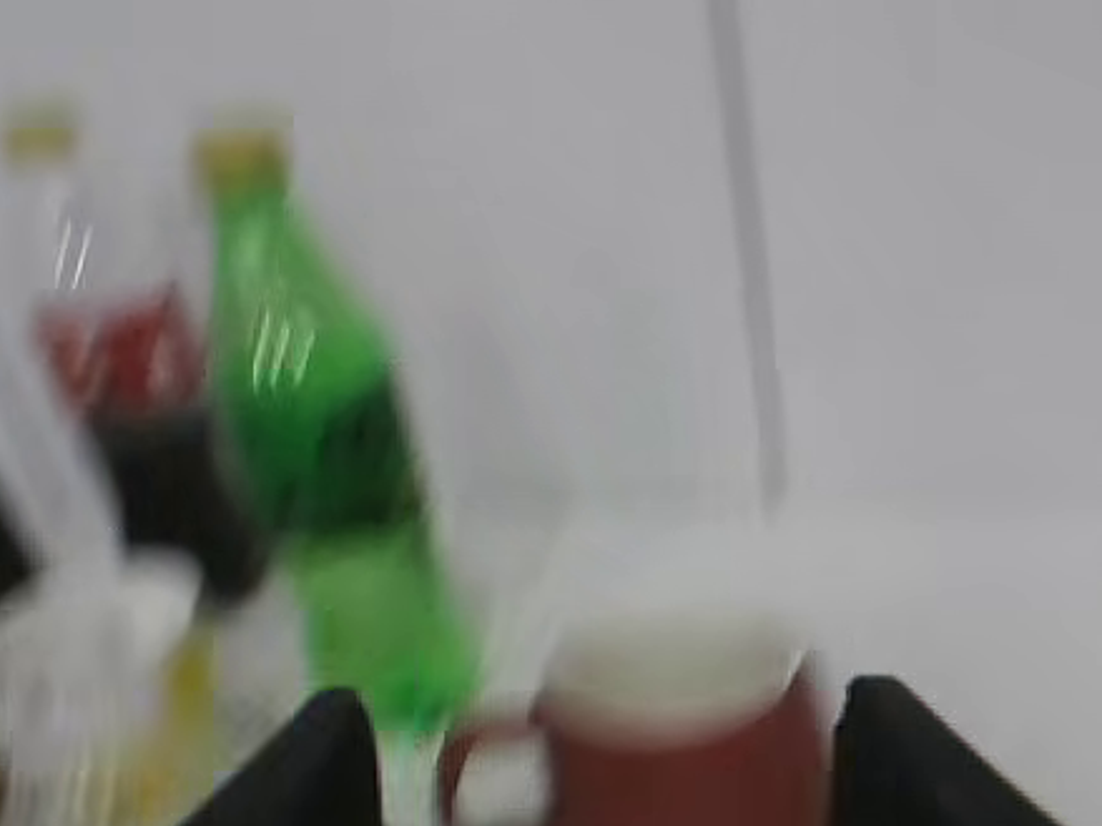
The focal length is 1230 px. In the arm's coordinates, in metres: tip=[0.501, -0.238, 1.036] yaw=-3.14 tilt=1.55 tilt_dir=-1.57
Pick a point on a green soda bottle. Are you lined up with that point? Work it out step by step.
Green soda bottle: pixel (299, 355)
Where the gripper would land, going straight down: below the image
Offset right in the image ≈ -0.096 m
Offset up in the image ≈ 0.268 m
Image right, in the arm's axes = (cos(yaw), sin(yaw)) = (cos(-3.14), sin(-3.14)) = (-1.000, -0.002)
Image up, in the arm's axes = (-sin(yaw), cos(yaw)) = (0.002, -1.000)
Move = offset right × image right + offset up × image up = -0.096 × (-1.000, -0.002) + 0.268 × (0.002, -1.000) = (0.097, -0.268) m
New position = tip + move = (0.501, -0.238) + (0.097, -0.268) = (0.598, -0.506) m
Length of the move = √(0.097² + (-0.268)²) = 0.285 m
Lined up (within 0.02 m)? 0.285 ≥ 0.02, so no
